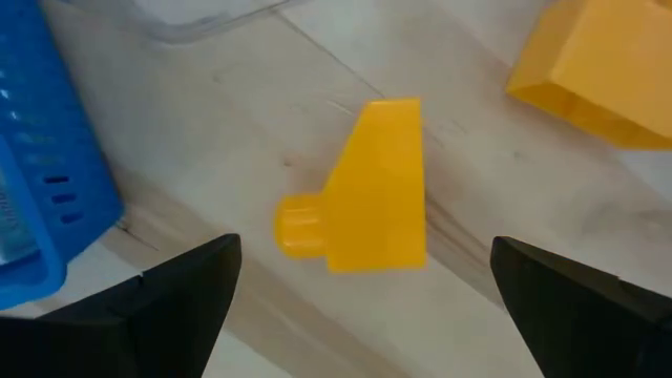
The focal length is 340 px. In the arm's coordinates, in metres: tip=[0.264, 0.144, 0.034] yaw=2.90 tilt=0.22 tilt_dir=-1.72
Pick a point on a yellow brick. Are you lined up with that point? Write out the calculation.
Yellow brick: pixel (374, 189)
Spot straight below the gripper: (366, 237)
Error right in the image ≈ 0.003 m
Error up in the image ≈ 0.017 m
Image right, in the arm's axes = (cos(yaw), sin(yaw)) = (cos(2.90), sin(2.90)) = (-0.971, 0.239)
Image up, in the arm's axes = (-sin(yaw), cos(yaw)) = (-0.239, -0.971)
Move = error right * image right + error up * image up = 0.003 * (-0.971, 0.239) + 0.017 * (-0.239, -0.971) = (-0.007, -0.016) m
New position = tip + move = (0.264, 0.144) + (-0.007, -0.016) = (0.257, 0.128) m
Length of the move = sqrt((-0.007)^2 + (-0.016)^2) = 0.017 m
Lined up (within 0.02 m)? 0.017 < 0.02, so yes
